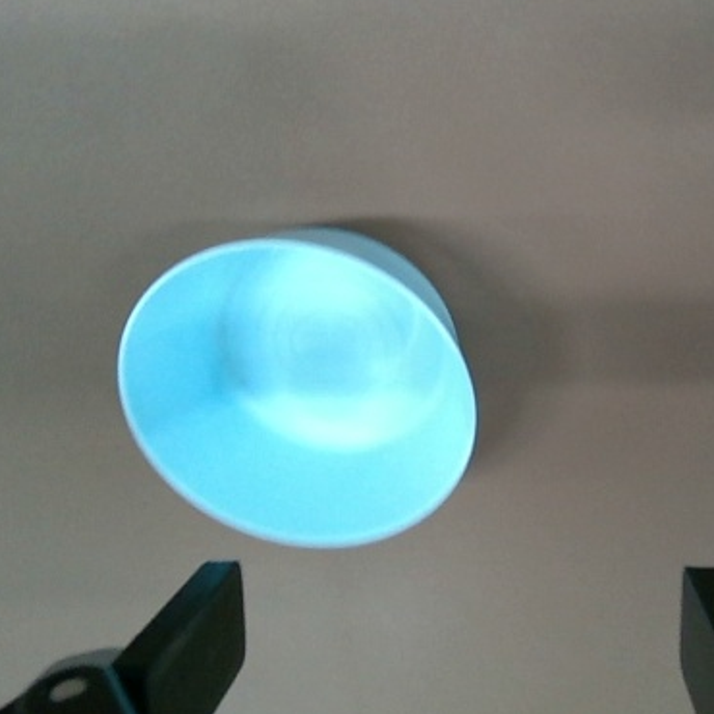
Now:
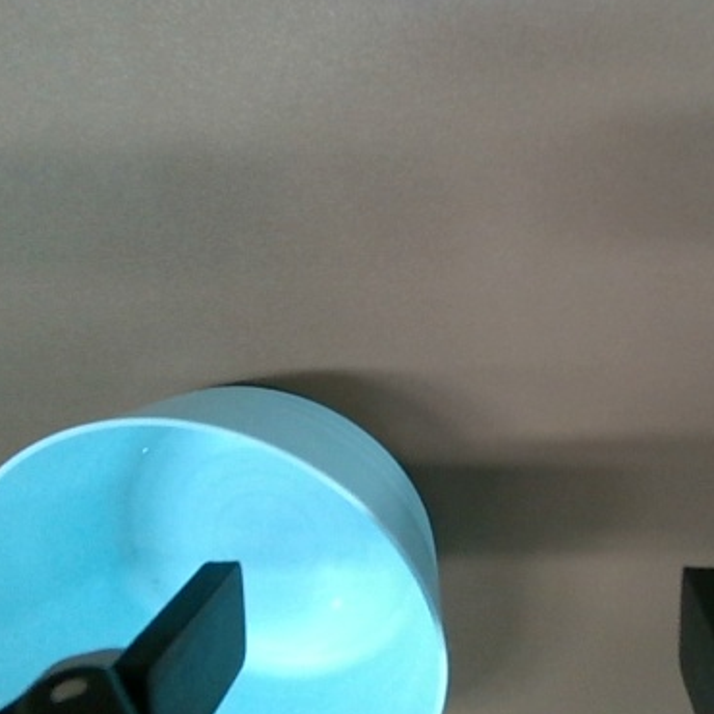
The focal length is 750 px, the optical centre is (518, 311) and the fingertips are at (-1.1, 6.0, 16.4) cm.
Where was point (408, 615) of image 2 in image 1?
[438, 403]
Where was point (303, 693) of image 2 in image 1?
[350, 464]
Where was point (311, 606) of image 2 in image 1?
[363, 397]
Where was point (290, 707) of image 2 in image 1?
[346, 471]
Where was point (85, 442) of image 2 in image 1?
[204, 269]
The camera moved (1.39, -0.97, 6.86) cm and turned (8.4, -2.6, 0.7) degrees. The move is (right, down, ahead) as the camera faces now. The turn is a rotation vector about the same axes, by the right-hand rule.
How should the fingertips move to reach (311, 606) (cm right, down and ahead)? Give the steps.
Same point in image 1: (363, 397)
Lens distortion: small
With the camera's turn undone = (363, 397) rotated by (-8.4, 2.6, -0.7) degrees = (396, 512)
Parallax in y = 512 - 606 = -94 px
Pixels from centre = 512 - 311 = 201 px
Depth = (focal length * move down - pixels from centre * move ahead) / parallax = (750 * (-0.97) - 201 * 6.86) / (-94) = (-727.5 - 1378.86) / (-94) = -2106.36 / (-94) = 22.4 cm
Right of the camera = (x - centre x) * depth / focal length = (311 - 518) * 22.4 / 750 = -6.2 cm
Down from the camera = (y - centre y) * depth / focal length = (606 - 311) * 22.4 / 750 = 8.8 cm
From the fingertips = (right, down, depth) - fingertips = (-6.2, 8.8, 22.4) - (-1.1, 6.0, 16.4) = (-5.1, 2.8, 6.0) cm
Between the fingers? no
